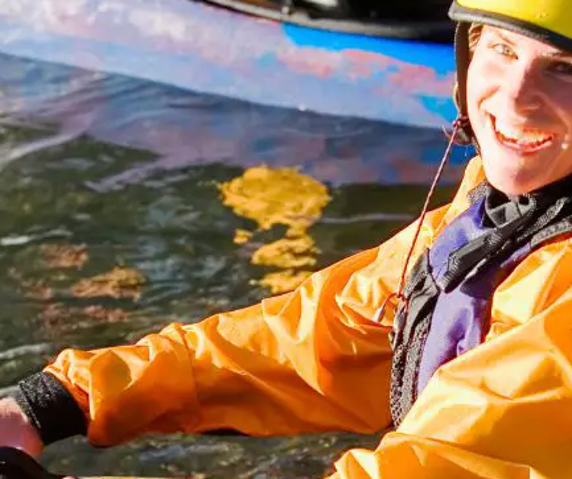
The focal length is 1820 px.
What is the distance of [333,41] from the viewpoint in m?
6.20

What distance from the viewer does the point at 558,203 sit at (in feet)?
7.66

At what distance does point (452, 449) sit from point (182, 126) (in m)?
4.36

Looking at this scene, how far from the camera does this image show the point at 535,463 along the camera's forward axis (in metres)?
2.12

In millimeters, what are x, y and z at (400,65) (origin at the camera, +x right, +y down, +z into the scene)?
(385, -584, 6091)

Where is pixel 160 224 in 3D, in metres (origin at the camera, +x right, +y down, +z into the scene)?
(-0.39, -0.05, 5.73)

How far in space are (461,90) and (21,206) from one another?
3533 millimetres

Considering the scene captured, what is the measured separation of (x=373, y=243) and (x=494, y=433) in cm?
344

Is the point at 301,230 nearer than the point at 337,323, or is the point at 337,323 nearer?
the point at 337,323

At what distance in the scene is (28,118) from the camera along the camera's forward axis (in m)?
6.56

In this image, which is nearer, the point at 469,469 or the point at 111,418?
the point at 469,469

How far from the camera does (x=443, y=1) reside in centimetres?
602

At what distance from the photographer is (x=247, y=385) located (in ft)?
9.34

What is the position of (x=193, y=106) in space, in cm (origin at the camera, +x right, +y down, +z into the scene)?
(-33, -47, 651)

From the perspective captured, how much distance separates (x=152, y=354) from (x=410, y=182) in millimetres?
3159

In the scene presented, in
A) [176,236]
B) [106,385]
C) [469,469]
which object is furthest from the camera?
[176,236]

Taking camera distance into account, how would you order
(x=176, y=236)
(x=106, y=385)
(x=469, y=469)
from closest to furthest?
(x=469, y=469) → (x=106, y=385) → (x=176, y=236)

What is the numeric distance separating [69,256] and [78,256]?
0.09 feet

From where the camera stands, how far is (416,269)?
2634mm

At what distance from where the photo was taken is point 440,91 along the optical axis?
604 cm

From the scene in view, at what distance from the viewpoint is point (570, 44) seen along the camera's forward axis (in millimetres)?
2288

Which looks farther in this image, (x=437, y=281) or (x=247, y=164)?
(x=247, y=164)

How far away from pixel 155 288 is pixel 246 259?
1.03 ft
